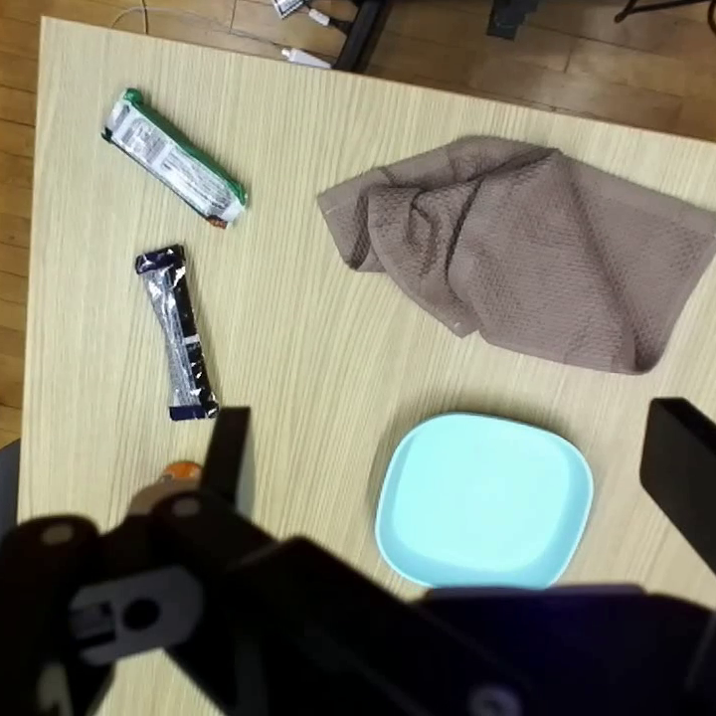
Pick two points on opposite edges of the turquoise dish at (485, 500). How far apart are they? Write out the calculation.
Actual size ~ 18.7 cm
Edges: (384, 483), (582, 530)
Size in the image = sqrt((582 - 384)**2 + (530 - 483)**2) = 204 px
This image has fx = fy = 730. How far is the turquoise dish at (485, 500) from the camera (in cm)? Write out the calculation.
Depth = focal length * actual size / size in the image = 730 * 18.7 / 204 = 66.9 cm
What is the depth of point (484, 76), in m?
1.266
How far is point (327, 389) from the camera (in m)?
0.676
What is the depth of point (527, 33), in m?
1.238
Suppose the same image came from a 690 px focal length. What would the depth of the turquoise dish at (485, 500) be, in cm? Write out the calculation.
Depth = focal length * actual size / size in the image = 690 * 18.7 / 204 = 63.2 cm
